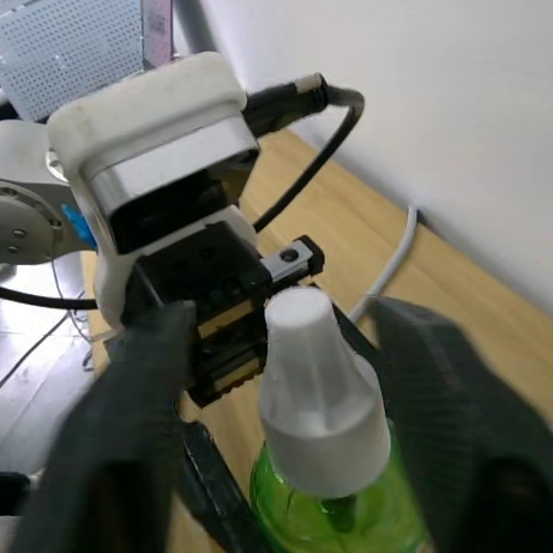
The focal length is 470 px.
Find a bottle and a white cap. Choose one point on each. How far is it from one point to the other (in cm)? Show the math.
Bottle: at (330, 492), depth ≈ 9.9 cm
White cap: at (322, 412), depth ≈ 9.4 cm
Offset across the image ≈ 1.9 cm
Depth offset = 9.9 - 9.4 = 0.5 cm
Total distance = √(offset across the image² + depth offset²) = √(1.9² + 0.5²) = 2.0 cm
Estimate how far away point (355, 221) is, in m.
0.396
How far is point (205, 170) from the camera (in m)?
0.110
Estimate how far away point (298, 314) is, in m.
0.091
